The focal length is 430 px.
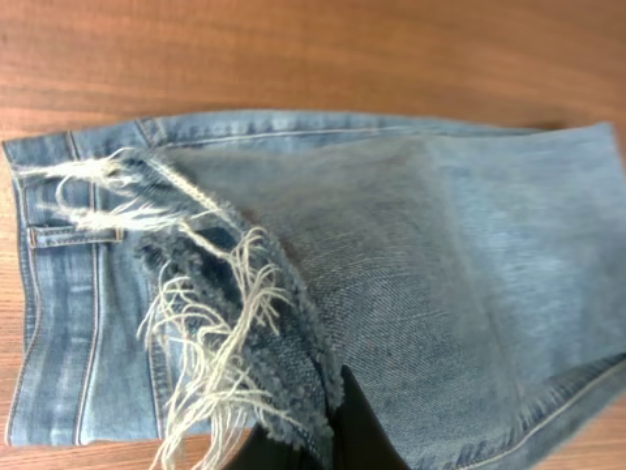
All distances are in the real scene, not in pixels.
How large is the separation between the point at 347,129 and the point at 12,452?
320 mm

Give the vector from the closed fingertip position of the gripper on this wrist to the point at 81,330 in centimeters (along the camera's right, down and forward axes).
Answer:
(-15.4, 2.9, 18.6)

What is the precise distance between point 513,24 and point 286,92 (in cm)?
22.6

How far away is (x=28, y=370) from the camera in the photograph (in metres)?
0.28

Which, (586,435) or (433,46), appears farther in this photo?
(586,435)

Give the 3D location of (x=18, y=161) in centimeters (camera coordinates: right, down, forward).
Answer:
(-18.8, -4.7, 27.4)

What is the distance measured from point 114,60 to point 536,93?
357 mm

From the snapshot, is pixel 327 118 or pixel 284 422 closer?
pixel 284 422

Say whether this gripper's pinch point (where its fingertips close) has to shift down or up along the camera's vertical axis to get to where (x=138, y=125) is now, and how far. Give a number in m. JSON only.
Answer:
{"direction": "up", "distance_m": 0.108}

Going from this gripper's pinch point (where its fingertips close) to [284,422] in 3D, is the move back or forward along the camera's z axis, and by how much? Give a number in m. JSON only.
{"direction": "back", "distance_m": 0.028}

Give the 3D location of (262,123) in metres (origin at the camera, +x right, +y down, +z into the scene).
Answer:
(-0.037, -0.082, 0.315)

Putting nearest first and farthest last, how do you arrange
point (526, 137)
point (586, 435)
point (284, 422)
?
point (284, 422)
point (526, 137)
point (586, 435)

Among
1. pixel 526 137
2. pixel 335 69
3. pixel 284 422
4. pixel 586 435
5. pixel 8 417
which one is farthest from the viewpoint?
pixel 586 435

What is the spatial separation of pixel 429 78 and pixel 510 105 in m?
0.09

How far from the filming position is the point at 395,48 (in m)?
0.35

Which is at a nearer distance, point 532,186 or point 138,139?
point 138,139

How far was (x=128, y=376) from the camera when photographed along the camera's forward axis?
283 mm

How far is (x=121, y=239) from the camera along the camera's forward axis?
285 millimetres

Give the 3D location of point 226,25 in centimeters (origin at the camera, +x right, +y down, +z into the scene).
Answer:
(-6.3, -15.3, 30.9)

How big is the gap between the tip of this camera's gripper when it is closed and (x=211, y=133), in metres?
0.25

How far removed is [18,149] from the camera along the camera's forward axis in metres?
0.27

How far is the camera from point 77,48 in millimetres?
283

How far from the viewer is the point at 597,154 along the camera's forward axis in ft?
1.29

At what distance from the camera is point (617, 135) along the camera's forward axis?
414 millimetres

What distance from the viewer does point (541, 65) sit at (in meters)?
0.39

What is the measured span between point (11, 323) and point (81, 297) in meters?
0.04

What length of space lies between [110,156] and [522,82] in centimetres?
35.2
